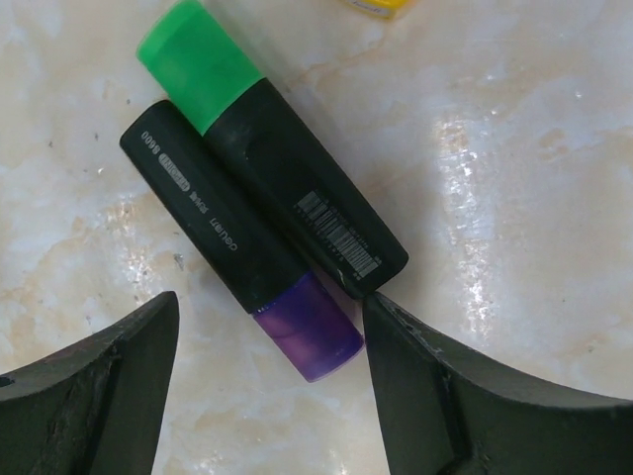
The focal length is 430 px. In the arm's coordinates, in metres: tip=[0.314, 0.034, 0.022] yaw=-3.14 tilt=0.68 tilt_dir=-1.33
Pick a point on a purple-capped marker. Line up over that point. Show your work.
Purple-capped marker: at (243, 241)
Going straight down, the gripper lands at: (270, 299)
Error right in the image: about -0.007 m
Error up in the image: about 0.022 m
Image right, in the arm's axes = (cos(yaw), sin(yaw)) = (cos(-3.14), sin(-3.14)) = (-1.000, -0.002)
Image up, in the arm's axes = (-sin(yaw), cos(yaw)) = (0.002, -1.000)
Move = error right * image right + error up * image up = -0.007 * (-1.000, -0.002) + 0.022 * (0.002, -1.000) = (0.007, -0.022) m
New position = tip + move = (0.314, 0.034) + (0.007, -0.022) = (0.321, 0.012) m
Length of the move = sqrt(0.007^2 + (-0.022)^2) = 0.023 m
Lined up before the move (within 0.02 m)? 0.023 >= 0.02, so no
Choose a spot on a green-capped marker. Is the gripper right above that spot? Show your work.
Green-capped marker: at (287, 188)
Going straight down, the gripper lands at: (270, 299)
Error right in the image: about 0.007 m
Error up in the image: about 0.039 m
Image right, in the arm's axes = (cos(yaw), sin(yaw)) = (cos(-3.14), sin(-3.14)) = (-1.000, -0.002)
Image up, in the arm's axes = (-sin(yaw), cos(yaw)) = (0.002, -1.000)
Move = error right * image right + error up * image up = 0.007 * (-1.000, -0.002) + 0.039 * (0.002, -1.000) = (-0.007, -0.039) m
New position = tip + move = (0.314, 0.034) + (-0.007, -0.039) = (0.307, -0.005) m
Length of the move = sqrt((-0.007)^2 + (-0.039)^2) = 0.040 m
Lined up (within 0.02 m)? 0.040 >= 0.02, so no
